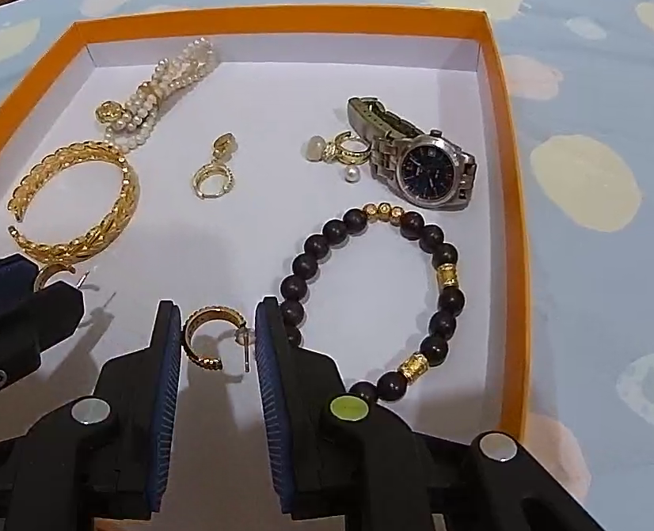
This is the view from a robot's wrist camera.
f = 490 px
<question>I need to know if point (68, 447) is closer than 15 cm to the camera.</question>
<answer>Yes</answer>
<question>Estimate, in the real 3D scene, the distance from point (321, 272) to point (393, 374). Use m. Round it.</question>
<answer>~0.04 m</answer>
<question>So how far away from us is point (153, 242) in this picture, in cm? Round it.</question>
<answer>~17 cm</answer>
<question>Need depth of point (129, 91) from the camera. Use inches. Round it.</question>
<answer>~8 in</answer>
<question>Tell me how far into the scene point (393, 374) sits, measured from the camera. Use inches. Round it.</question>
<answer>~5 in</answer>
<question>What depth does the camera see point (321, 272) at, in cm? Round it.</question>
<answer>~16 cm</answer>
